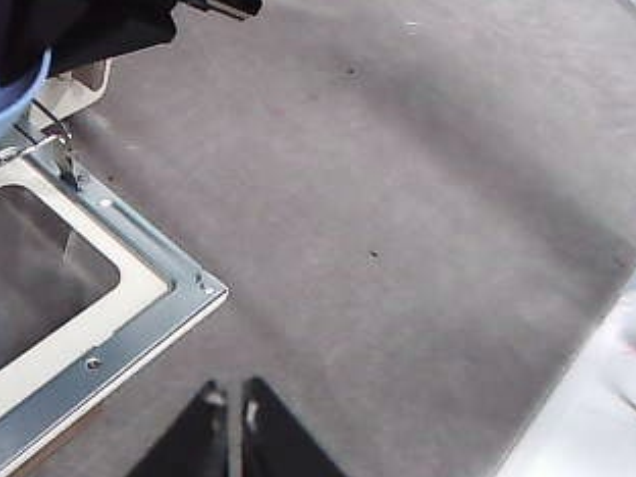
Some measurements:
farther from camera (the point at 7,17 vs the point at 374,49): point at 374,49
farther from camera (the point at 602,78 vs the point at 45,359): point at 602,78
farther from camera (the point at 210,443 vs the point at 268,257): point at 268,257
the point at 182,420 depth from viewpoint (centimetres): 11
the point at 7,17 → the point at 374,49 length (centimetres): 39
